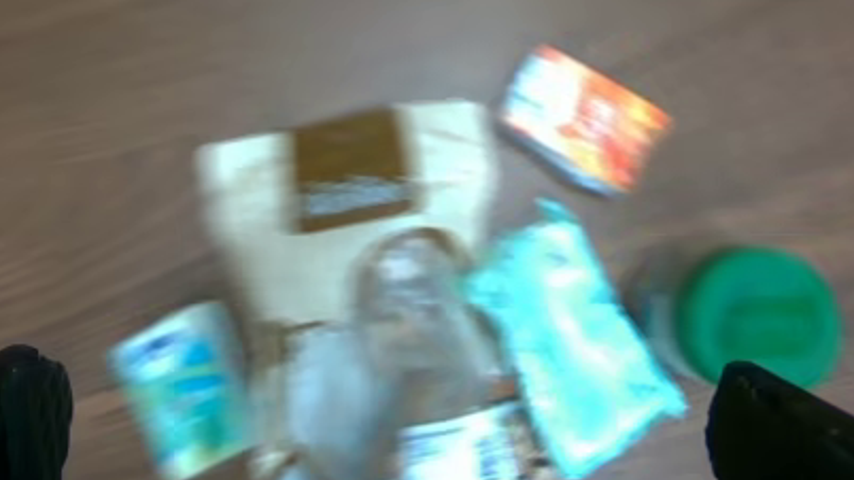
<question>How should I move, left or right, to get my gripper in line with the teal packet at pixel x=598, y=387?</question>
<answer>right</answer>
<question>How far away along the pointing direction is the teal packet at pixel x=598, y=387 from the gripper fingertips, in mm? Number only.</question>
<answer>187</answer>
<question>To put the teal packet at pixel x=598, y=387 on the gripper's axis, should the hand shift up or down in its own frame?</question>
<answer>down</answer>
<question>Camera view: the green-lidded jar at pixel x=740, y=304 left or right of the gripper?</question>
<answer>right</answer>
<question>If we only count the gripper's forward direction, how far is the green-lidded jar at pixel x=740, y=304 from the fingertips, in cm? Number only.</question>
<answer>16.7</answer>
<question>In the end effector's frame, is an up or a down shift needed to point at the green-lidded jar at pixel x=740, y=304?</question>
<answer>down</answer>
